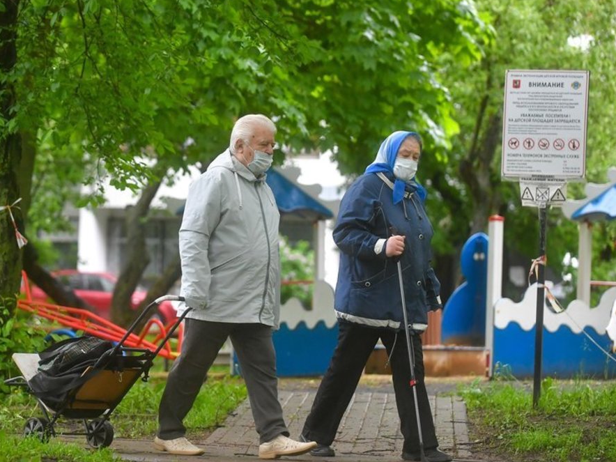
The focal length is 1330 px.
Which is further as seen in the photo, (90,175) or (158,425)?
(90,175)

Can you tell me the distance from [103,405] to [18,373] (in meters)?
2.90

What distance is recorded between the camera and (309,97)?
17.7 meters

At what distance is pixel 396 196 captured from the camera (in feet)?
26.4

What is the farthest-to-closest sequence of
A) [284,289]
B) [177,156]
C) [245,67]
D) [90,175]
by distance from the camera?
[284,289] → [177,156] → [245,67] → [90,175]

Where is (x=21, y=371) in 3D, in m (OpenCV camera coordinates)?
(-1.79, 0.87, 8.23)

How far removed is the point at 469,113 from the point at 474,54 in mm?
8078

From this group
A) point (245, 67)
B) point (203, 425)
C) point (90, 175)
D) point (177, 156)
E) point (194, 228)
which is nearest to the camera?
point (194, 228)

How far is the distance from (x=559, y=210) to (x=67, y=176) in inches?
427

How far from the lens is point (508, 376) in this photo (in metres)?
14.7

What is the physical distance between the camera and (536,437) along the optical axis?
28.2ft

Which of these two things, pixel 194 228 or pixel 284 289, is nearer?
pixel 194 228

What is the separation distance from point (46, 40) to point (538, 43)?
14.9 m

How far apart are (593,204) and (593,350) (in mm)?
2071

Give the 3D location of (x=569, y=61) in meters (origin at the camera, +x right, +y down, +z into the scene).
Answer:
(4.78, -3.09, 24.37)

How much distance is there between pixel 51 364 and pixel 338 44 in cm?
1017

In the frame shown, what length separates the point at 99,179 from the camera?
1108 centimetres

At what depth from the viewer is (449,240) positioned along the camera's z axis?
105ft

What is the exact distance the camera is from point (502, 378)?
1455 centimetres

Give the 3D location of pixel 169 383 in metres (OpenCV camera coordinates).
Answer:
(-0.84, 0.93, 8.05)

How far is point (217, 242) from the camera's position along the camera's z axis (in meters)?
7.89

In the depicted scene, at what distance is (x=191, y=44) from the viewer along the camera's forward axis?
11.2 meters

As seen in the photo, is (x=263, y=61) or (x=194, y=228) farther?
(x=263, y=61)
